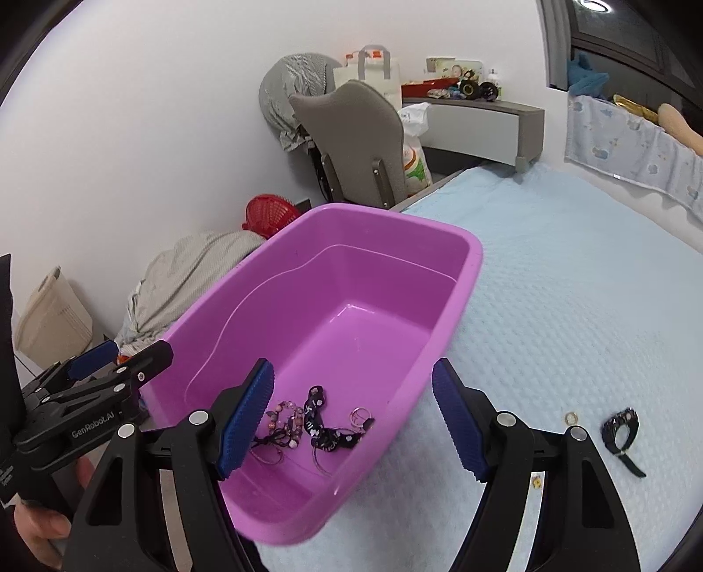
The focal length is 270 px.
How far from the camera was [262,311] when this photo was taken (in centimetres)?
35.5

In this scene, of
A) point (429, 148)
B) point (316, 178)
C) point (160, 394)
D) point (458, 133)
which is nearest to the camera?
point (160, 394)

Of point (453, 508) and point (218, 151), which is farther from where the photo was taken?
point (218, 151)

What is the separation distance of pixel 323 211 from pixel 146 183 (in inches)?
38.00

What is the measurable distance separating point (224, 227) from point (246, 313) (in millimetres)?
1002

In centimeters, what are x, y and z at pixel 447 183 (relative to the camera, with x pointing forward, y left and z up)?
(77.5, -30.2, 37.6)

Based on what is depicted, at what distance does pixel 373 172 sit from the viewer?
780 mm

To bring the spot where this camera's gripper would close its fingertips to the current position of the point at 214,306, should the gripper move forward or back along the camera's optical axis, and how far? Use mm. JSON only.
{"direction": "forward", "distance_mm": 162}

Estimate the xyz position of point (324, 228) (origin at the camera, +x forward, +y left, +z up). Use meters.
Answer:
(0.394, 0.043, 0.108)

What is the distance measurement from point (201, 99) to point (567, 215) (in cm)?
140.9

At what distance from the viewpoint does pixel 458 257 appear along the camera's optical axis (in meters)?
0.30

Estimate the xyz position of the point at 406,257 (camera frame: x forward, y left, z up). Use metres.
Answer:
(0.360, -0.072, 0.059)

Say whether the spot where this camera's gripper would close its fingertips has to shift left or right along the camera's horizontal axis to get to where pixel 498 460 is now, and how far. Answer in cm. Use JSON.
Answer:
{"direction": "right", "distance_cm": 4.1}

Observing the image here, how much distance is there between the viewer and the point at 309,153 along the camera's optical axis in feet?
3.50

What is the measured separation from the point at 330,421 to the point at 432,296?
8.82 inches

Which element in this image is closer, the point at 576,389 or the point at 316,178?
the point at 576,389

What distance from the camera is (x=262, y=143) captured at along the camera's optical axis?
1067mm

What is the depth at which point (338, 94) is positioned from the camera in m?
0.58

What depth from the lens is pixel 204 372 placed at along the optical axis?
0.966 ft

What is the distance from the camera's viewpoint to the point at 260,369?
105 mm

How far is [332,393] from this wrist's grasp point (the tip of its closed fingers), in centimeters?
26.6

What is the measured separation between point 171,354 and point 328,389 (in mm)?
263

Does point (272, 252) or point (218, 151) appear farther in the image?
point (218, 151)

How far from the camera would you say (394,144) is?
0.67 meters

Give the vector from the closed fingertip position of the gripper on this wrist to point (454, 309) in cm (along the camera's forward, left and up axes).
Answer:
(8.7, -8.4, 2.9)

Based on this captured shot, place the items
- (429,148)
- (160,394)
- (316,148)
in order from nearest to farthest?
1. (160,394)
2. (429,148)
3. (316,148)

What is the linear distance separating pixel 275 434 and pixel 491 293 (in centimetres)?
42.8
